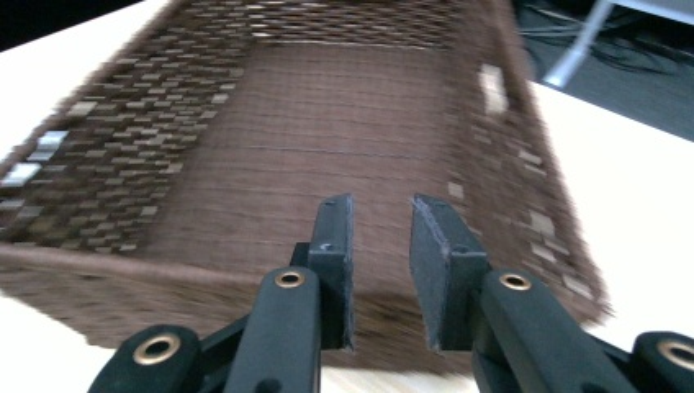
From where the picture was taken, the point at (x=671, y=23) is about 188.6 cm away.
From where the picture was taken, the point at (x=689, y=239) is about 29.2 cm away.
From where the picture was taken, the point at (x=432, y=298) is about 8.1 cm away.
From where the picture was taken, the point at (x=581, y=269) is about 14.4 cm away.
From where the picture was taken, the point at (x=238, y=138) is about 35.0 cm away.
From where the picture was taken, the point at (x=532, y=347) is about 5.2 cm away.
